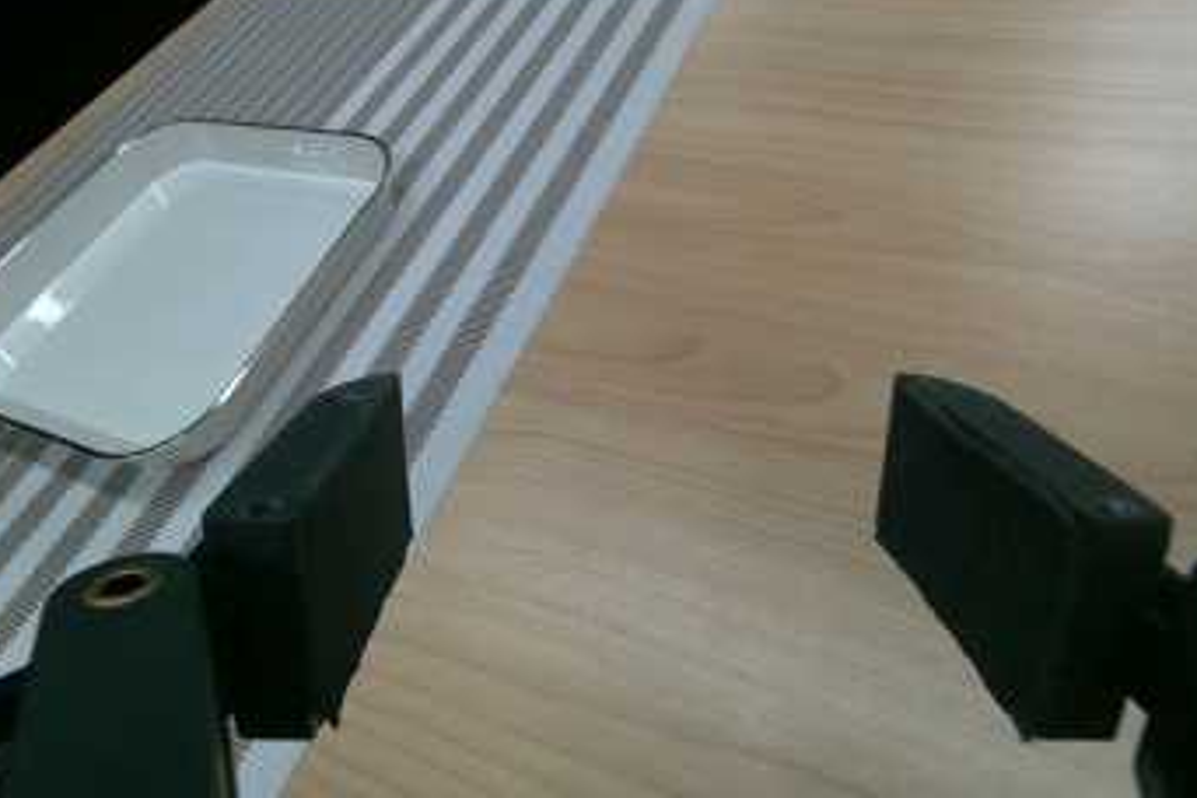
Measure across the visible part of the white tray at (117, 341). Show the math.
Actual size: about 15.4 cm
Edge pixels: (33, 429), (328, 135)
Size in the image = sqrt((328 - 33)^2 + (429 - 135)^2) = 416 px
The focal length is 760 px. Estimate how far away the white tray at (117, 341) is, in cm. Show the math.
Distance = focal length * actual size / size in the image = 760 * 15.4 / 416 = 28.1 cm
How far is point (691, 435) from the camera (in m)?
0.21
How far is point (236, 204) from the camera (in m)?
0.32
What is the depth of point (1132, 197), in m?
0.22
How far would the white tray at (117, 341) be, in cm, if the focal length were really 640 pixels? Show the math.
Distance = focal length * actual size / size in the image = 640 * 15.4 / 416 = 23.7 cm
